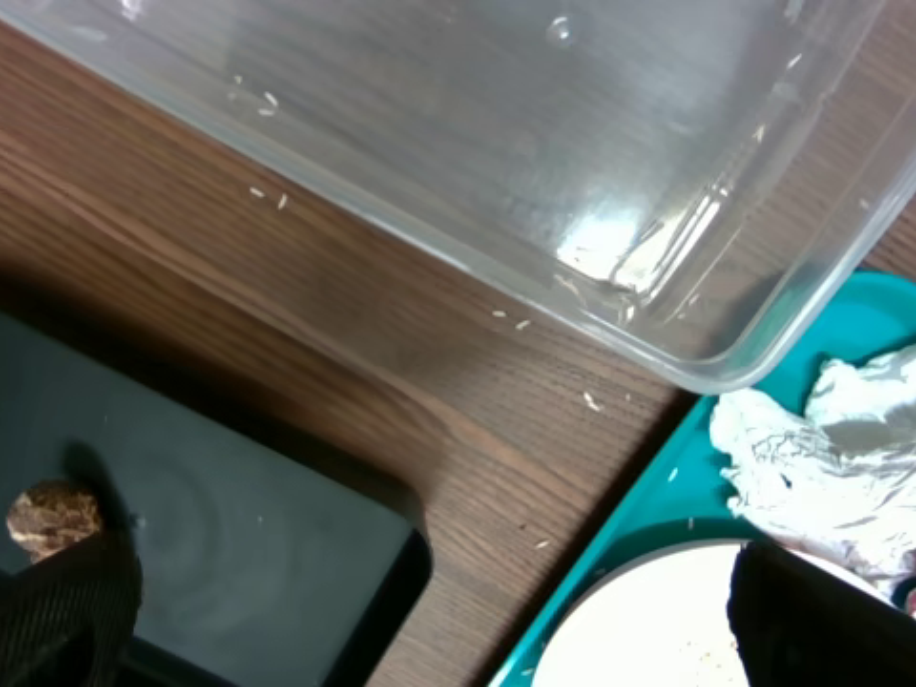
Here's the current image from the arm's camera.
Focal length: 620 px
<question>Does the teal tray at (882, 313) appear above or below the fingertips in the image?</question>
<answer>Above.</answer>
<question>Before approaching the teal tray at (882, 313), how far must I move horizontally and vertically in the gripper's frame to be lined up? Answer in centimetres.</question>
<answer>Right 19.3 centimetres; down 3.2 centimetres.</answer>
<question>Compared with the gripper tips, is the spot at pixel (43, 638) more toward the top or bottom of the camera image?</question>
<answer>Bottom.</answer>
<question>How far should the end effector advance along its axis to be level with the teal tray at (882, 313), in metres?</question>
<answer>0.175 metres.</answer>
